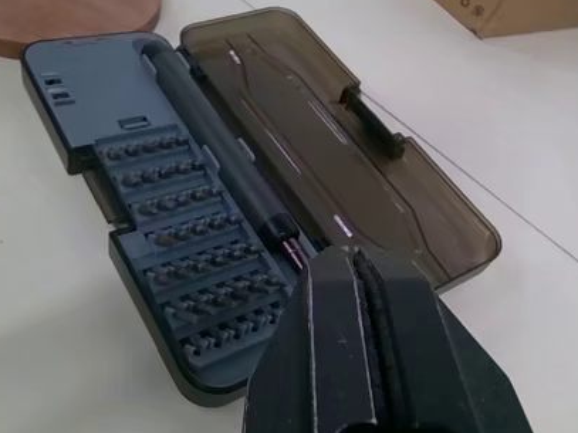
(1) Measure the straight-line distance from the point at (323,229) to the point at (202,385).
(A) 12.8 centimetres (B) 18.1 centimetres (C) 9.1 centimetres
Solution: C
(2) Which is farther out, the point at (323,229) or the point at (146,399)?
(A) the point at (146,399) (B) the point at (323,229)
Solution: B
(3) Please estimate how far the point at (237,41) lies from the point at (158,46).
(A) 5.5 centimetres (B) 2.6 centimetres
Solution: A
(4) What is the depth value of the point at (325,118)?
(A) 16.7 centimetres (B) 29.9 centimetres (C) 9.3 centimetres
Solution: B
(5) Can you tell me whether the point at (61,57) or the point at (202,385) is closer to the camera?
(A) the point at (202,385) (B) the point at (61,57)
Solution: A
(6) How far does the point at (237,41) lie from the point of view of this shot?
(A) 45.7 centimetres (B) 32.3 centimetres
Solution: B
